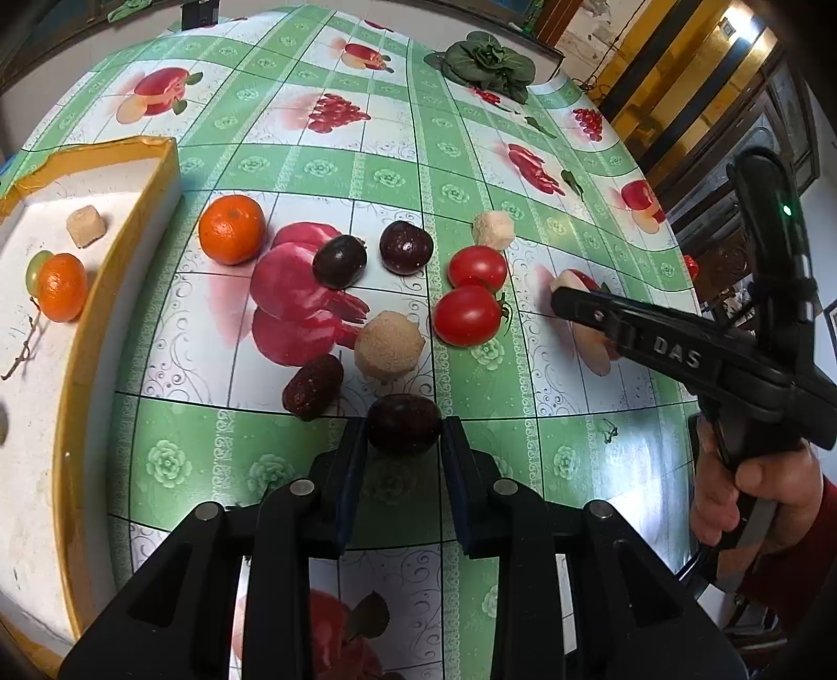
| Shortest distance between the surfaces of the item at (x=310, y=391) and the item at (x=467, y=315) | 5 centimeters |
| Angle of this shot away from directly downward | 31° |
